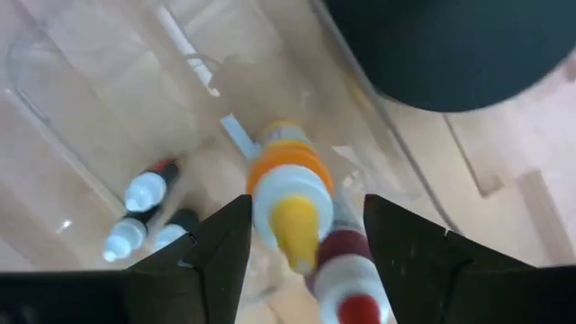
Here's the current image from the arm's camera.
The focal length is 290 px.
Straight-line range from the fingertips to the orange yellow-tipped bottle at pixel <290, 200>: 2 cm.
